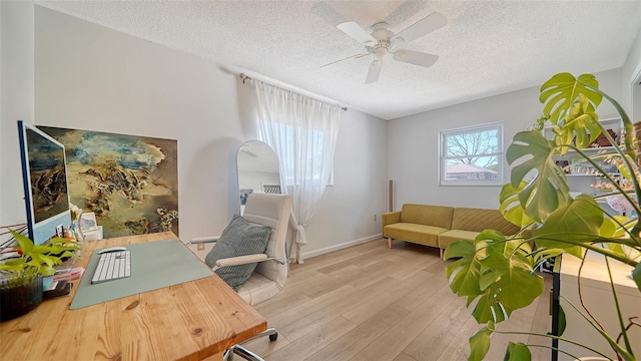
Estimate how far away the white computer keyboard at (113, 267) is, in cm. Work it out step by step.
Edge pixels: (93, 273), (131, 273)
True size ~ 17.1 cm
Size in pixels = 131 - 93 = 38 px
Focal length ~ 240 px
Distance from the camera = focal length * true size / size in pixels = 240 * 17.1 / 38 = 108.0 cm
